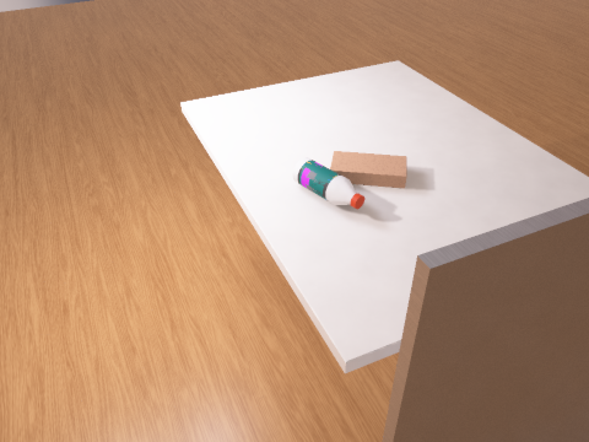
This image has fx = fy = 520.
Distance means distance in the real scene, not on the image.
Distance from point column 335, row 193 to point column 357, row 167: 13 cm
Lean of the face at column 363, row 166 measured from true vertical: 89°
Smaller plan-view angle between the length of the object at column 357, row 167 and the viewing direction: 80°
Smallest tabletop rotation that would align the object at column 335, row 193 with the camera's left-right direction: 47°
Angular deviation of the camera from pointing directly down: 52°
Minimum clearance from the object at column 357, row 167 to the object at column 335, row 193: 1 cm
